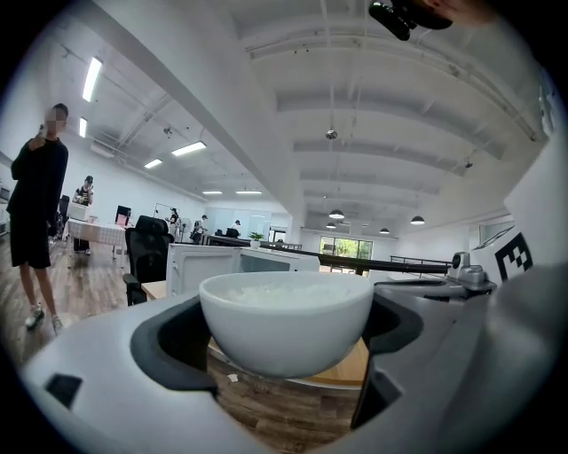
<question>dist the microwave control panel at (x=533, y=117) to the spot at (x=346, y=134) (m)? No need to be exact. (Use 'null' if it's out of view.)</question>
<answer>null</answer>
<question>Find a bowl and give the pixel. (Use 'null' if it's out of view.)</question>
<answer>(x=287, y=330)</answer>
<question>Distance, the spot at (x=292, y=137) to the spot at (x=183, y=266) (m)? No need to be exact.</question>
<answer>3.7 metres</answer>
<question>Identify whichever of the spot at (x=297, y=123) and the spot at (x=327, y=168) lies farther from the camera.</question>
<answer>the spot at (x=327, y=168)</answer>
